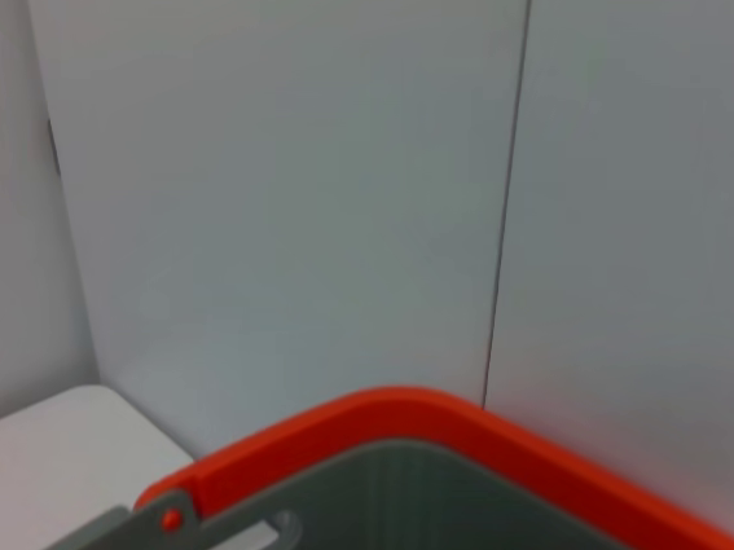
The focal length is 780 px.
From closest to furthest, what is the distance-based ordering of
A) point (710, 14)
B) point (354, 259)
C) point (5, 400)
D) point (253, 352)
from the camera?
1. point (710, 14)
2. point (354, 259)
3. point (253, 352)
4. point (5, 400)

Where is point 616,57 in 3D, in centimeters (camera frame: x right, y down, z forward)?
(8.5, -7.4, 27.0)

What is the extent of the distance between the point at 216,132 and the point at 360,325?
0.139 meters

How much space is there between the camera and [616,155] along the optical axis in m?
0.282

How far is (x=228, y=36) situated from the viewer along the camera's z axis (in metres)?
0.411

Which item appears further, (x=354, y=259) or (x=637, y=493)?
(x=354, y=259)

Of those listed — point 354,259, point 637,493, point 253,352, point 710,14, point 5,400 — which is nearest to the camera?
point 710,14

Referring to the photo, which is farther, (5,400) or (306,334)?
(5,400)

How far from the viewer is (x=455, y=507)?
1.178 feet

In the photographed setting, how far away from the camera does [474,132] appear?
0.323 m

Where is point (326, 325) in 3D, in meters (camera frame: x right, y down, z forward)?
(-0.023, 0.028, 0.438)

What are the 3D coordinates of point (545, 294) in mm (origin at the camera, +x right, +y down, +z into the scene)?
(74, 8, 325)

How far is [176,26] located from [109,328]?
296 millimetres

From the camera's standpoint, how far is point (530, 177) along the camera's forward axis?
1.022 ft

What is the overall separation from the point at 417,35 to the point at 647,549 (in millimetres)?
223

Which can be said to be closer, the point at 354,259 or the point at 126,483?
the point at 354,259

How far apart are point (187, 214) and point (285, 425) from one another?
0.680 ft

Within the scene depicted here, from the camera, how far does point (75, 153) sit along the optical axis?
0.572 m

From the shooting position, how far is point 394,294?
0.391m

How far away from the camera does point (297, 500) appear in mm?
341

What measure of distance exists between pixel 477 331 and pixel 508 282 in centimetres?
3.4

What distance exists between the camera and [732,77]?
0.246 meters

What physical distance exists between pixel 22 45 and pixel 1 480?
0.313 metres
